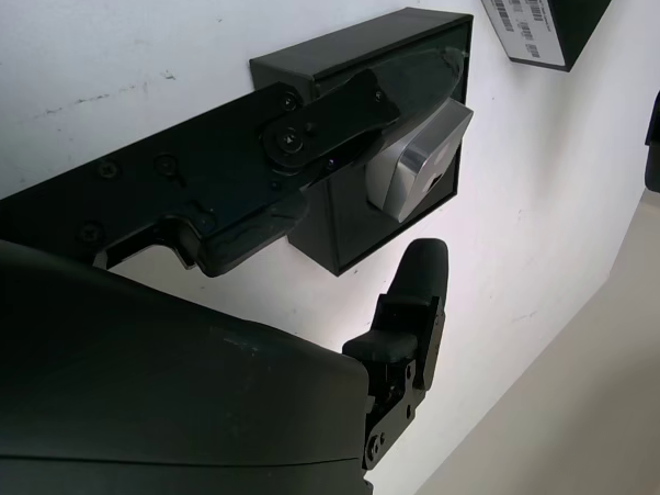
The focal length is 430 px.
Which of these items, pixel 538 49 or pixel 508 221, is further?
pixel 508 221

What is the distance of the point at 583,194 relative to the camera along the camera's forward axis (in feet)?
1.643

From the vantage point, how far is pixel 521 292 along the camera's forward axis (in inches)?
19.99

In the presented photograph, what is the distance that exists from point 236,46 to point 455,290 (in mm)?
289

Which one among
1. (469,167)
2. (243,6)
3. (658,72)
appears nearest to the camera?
(243,6)

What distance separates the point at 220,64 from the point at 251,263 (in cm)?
9.0

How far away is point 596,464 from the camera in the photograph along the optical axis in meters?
0.857

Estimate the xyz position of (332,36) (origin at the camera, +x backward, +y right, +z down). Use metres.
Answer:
(-0.170, 0.001, -0.083)

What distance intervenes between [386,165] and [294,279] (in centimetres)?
9.6

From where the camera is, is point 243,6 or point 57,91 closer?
point 57,91

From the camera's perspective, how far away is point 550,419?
0.911 metres

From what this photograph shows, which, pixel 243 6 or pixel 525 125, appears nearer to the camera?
pixel 243 6

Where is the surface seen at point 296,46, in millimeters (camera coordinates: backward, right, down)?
(-165, -13, -76)

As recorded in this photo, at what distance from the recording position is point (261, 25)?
156mm

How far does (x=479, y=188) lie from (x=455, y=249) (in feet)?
0.170

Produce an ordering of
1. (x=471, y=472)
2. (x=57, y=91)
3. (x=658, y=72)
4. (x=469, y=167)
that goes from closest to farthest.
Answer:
(x=57, y=91) → (x=469, y=167) → (x=658, y=72) → (x=471, y=472)

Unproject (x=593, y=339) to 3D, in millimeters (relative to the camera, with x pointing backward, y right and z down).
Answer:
(-968, 605, 211)

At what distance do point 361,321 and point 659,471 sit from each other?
0.884 metres

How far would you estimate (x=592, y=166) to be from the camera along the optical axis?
0.477m

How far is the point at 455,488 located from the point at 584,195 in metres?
0.520

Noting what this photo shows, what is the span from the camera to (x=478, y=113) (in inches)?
10.97

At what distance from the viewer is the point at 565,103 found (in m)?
0.358

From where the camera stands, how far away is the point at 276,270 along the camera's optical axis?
22.0 cm
